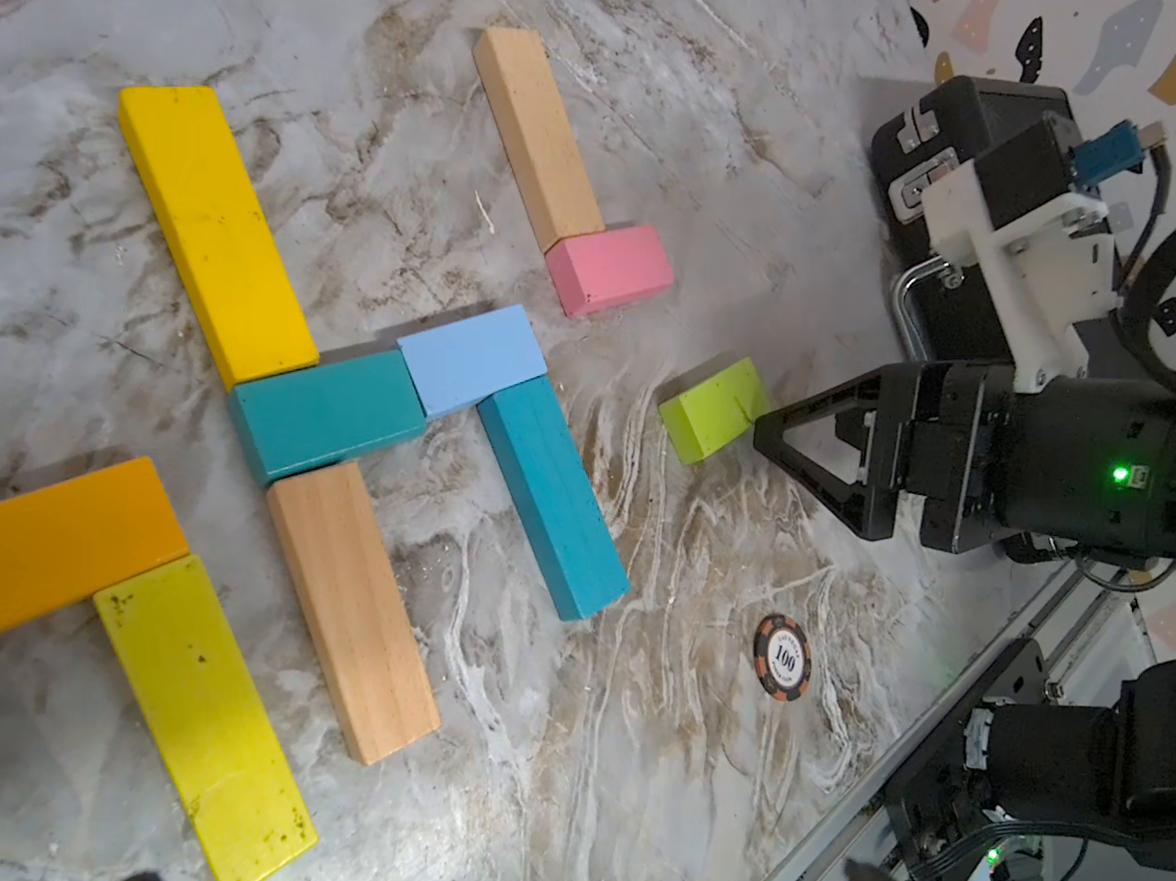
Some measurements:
> How far is the yellow bar seen at (166,621) from where the picture was taken? Reply in plain English.
The distance from the camera to the yellow bar seen at (166,621) is 0.190 m.
> Give me the longest visible dimension of the yellow bar seen at (166,621). Reply in plain English.
Judging from the image, the yellow bar seen at (166,621) is about 0.088 m long.
> what depth is the green block seen at (711,413) at
Reply in plain English.
From the lens, the green block seen at (711,413) is about 0.321 m away.
